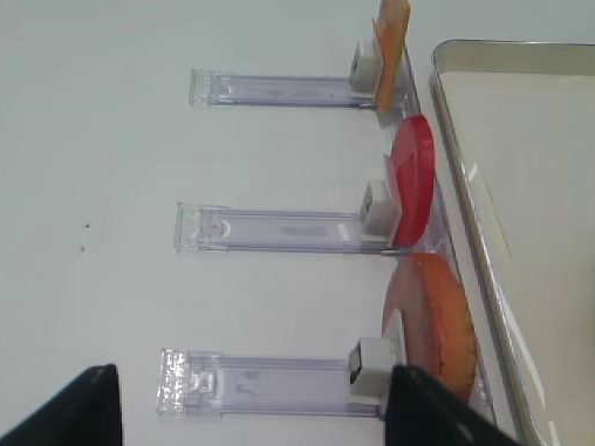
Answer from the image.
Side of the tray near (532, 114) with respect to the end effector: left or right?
right
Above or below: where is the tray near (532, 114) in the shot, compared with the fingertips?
above
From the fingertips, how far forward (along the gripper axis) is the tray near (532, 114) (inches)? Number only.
14.8
